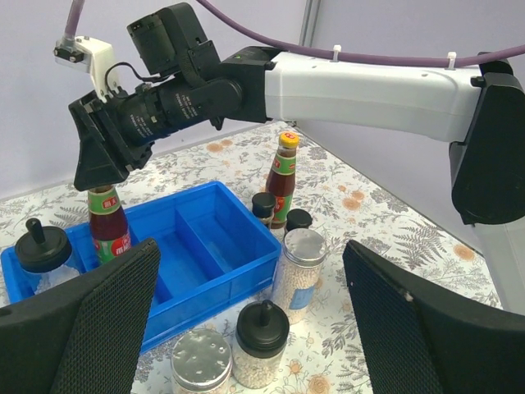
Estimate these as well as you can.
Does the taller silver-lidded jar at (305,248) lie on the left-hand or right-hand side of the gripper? Right.
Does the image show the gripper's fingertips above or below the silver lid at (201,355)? Above.
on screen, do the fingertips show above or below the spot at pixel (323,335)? Above.
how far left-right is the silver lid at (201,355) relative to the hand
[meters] 0.051 metres left.
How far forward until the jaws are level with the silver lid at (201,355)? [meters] 0.020 metres.
